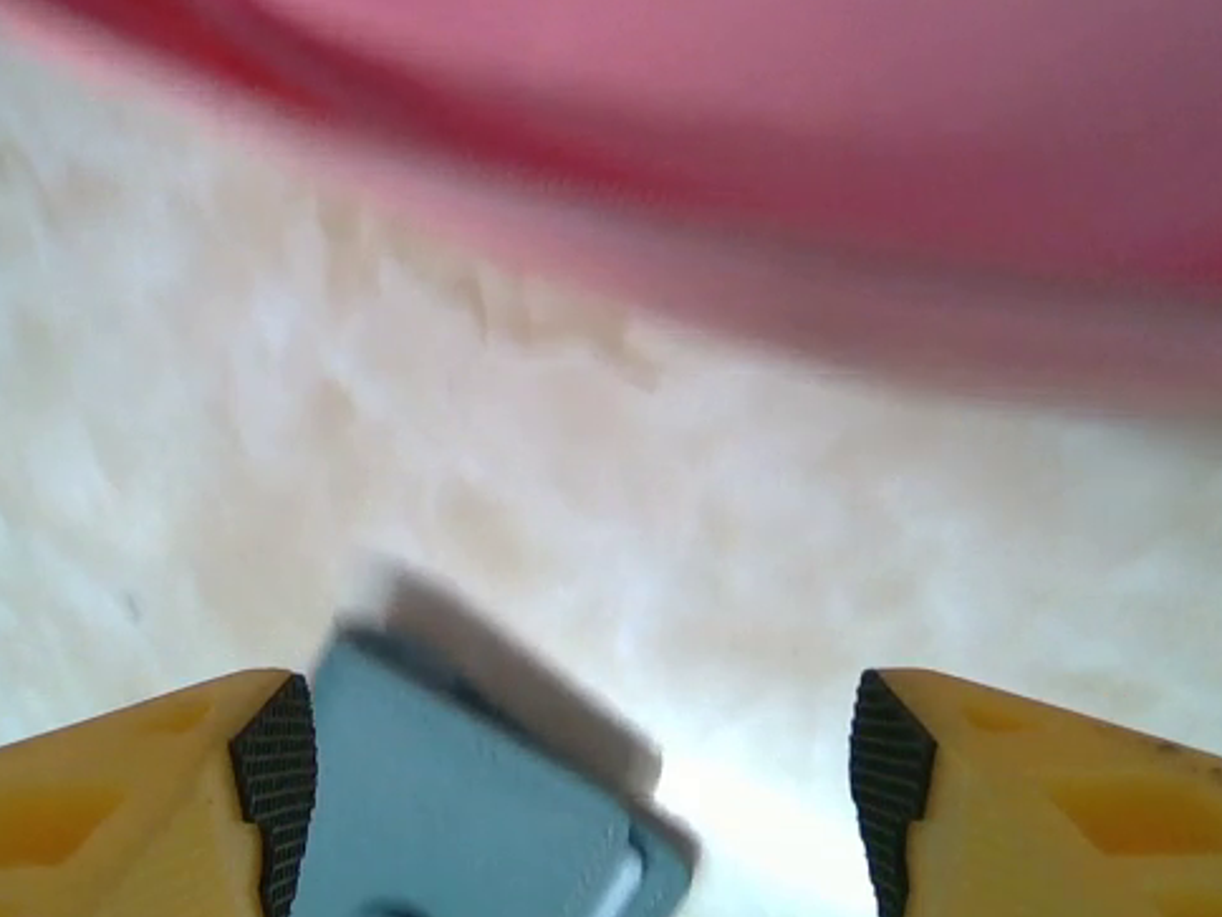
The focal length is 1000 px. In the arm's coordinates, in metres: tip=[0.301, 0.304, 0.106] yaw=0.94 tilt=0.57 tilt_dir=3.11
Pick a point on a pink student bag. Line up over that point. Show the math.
Pink student bag: pixel (940, 54)
Spot straight below the gripper: (756, 544)
Error right in the image ≈ 0.032 m
Error up in the image ≈ 0.079 m
Image right, in the arm's axes = (cos(yaw), sin(yaw)) = (cos(0.94), sin(0.94)) = (0.590, 0.808)
Image up, in the arm's axes = (-sin(yaw), cos(yaw)) = (-0.808, 0.590)
Move = error right × image right + error up × image up = 0.032 × (0.590, 0.808) + 0.079 × (-0.808, 0.590) = (-0.045, 0.072) m
Goal = tip + move = (0.301, 0.304) + (-0.045, 0.072) = (0.256, 0.376) m
Distance to move = √((-0.045)² + 0.072²) = 0.085 m
Lined up before the move (within 0.02 m)? 0.085 ≥ 0.02, so no
